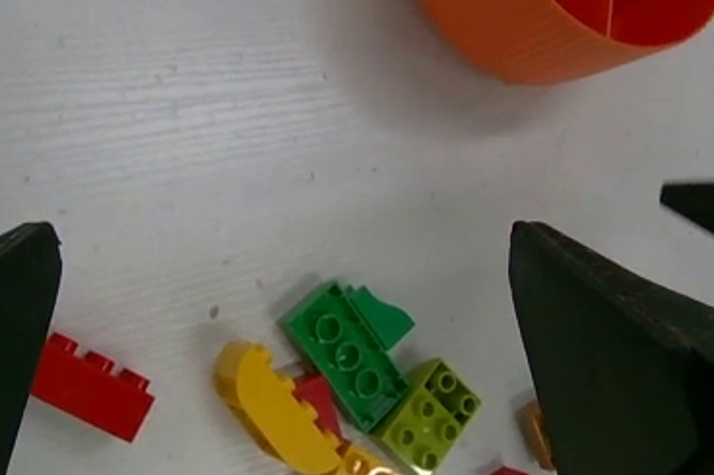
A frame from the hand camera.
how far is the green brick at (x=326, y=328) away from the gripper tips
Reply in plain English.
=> The green brick at (x=326, y=328) sits 21 cm from the gripper's fingertips.
